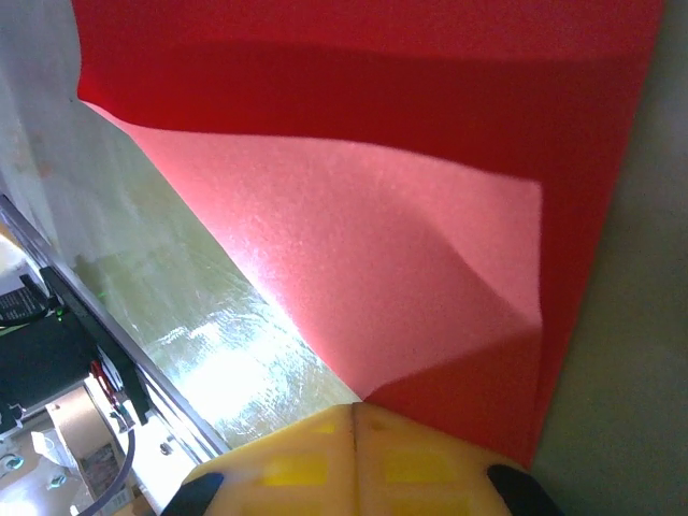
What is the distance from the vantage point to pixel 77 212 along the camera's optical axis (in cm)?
21.9

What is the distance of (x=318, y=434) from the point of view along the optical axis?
75 millimetres

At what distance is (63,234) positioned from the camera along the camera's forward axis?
0.28 m

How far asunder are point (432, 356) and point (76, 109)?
0.518ft

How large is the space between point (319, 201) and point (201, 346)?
11.0cm

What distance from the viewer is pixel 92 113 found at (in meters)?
0.14

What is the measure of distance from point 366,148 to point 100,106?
0.10 metres

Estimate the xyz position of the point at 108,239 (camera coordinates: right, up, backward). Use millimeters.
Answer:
(-113, 9, -197)

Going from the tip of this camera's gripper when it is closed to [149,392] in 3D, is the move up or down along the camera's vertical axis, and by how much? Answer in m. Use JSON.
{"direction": "down", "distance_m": 0.058}

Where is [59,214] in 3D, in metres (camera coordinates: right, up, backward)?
(-0.180, 0.028, -0.260)

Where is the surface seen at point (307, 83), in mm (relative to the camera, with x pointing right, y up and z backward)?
(-6, 26, -63)

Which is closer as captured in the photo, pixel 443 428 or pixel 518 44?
pixel 518 44

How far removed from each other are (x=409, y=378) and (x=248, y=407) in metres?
0.09

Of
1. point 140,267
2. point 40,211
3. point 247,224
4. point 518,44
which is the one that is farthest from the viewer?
point 40,211

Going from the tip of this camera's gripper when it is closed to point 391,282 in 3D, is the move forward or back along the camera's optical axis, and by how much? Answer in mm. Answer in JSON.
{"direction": "back", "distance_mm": 25}

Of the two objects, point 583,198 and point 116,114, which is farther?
point 116,114

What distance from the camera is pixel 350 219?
0.225 ft

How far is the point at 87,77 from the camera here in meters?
0.12

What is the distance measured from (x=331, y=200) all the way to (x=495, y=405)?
0.136 ft

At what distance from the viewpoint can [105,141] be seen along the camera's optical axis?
144 mm

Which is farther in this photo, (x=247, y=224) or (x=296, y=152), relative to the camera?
(x=247, y=224)

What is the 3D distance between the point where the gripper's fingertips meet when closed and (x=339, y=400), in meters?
0.008

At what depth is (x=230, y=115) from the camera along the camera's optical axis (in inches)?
3.17

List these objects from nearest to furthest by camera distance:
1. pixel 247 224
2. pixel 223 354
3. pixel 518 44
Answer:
pixel 518 44 → pixel 247 224 → pixel 223 354

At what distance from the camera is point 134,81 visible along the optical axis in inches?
4.08

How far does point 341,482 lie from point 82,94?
132 mm

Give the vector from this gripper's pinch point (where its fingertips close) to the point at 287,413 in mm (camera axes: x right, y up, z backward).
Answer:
(-20, -10, -33)
